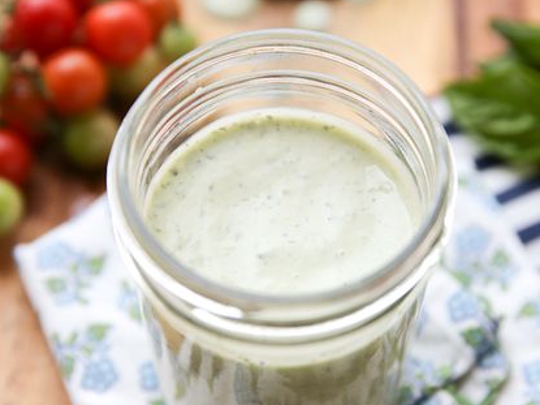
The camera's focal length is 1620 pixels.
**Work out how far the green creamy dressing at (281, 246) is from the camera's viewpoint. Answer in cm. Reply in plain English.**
42.3 cm.

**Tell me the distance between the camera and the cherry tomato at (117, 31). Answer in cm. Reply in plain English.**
It's about 54.1 cm away.

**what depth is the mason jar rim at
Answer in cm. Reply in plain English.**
About 38.3 cm from the camera.

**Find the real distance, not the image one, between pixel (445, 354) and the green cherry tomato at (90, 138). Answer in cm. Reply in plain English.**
Estimated: 14.2 cm.

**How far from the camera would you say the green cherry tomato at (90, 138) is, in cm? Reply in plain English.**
Close to 53.3 cm.

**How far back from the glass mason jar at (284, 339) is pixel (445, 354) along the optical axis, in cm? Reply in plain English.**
8.0 cm.

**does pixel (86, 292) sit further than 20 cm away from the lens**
Yes

